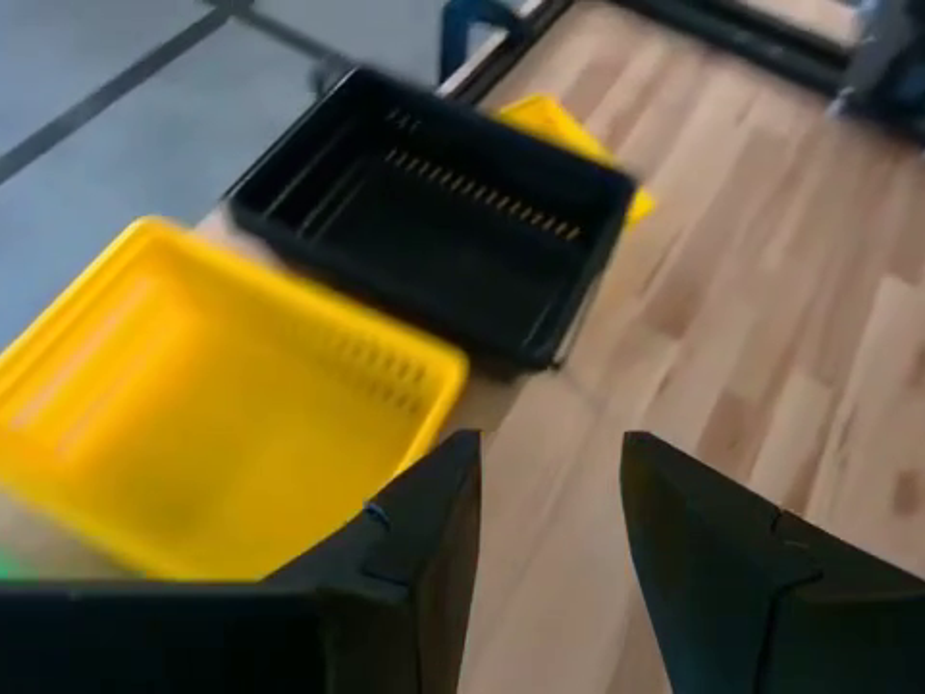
Q1. how much further does the gripper need to advance to be level with the black basket located at (x=434, y=214)
A1. 0.255 meters

Q2. how much do we translate the arm in the plane at right angles to the fingers to target the black basket located at (x=434, y=214)
A2. left 0.051 meters and up 0.009 meters

